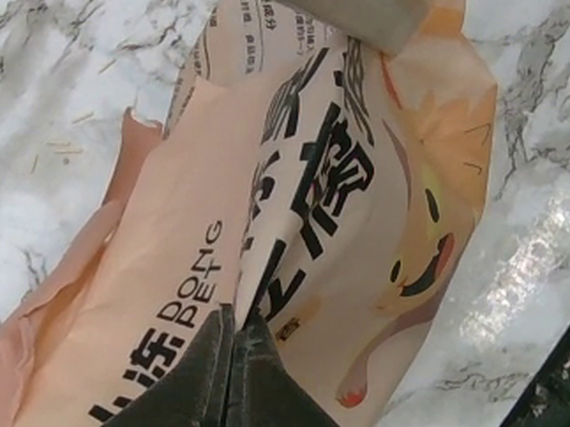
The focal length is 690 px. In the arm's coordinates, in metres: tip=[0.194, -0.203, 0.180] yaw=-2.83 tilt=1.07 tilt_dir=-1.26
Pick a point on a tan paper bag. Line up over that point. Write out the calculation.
Tan paper bag: at (311, 187)
Spot straight below the gripper: (255, 354)
Error right in the image: about 0.016 m
Error up in the image: about 0.029 m
Image right, in the arm's axes = (cos(yaw), sin(yaw)) = (cos(-2.83), sin(-2.83)) = (-0.952, -0.307)
Image up, in the arm's axes = (-sin(yaw), cos(yaw)) = (0.307, -0.952)
Move = error right * image right + error up * image up = 0.016 * (-0.952, -0.307) + 0.029 * (0.307, -0.952) = (-0.006, -0.033) m
Target = tip + move = (0.194, -0.203) + (-0.006, -0.033) = (0.188, -0.236) m
Length of the move = sqrt((-0.006)^2 + (-0.033)^2) = 0.034 m
Lined up before moving (within 0.02 m)? 0.034 >= 0.02, so no
